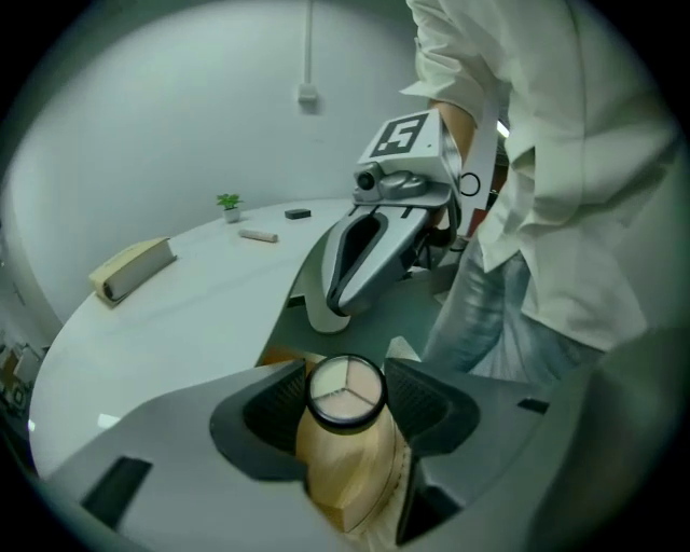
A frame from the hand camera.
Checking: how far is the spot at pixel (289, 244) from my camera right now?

282 millimetres.

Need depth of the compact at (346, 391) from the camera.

78 millimetres.

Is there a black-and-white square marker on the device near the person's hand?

Yes, there is a black-and-white square marker on top of it.

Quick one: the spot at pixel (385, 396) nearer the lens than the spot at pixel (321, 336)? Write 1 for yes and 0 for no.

1

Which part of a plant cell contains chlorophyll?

The chloroplast

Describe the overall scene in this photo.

A gripper in the foreground holds a small round item with a dark rim and pale sections, beside a white table. A person in a white shirt and jeans stands on the right, with a second gripper device at their hand. A few small items, including a green plant, sit on the table near a plain pale wall.

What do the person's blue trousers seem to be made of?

Denim

